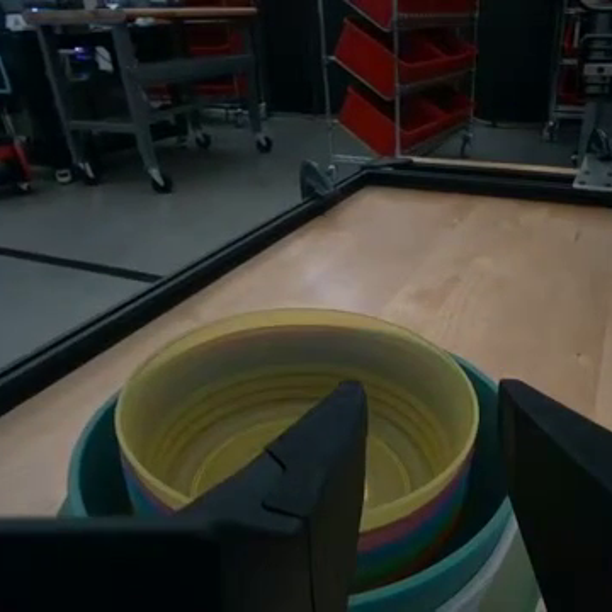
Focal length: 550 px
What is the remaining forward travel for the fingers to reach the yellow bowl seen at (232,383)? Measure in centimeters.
Close to 10.7 centimeters.
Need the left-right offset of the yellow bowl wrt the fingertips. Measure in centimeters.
Probably 7.5 centimeters left.
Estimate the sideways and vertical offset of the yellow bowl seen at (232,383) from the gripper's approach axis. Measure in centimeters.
Move 7.5 centimeters left and 5.0 centimeters down.
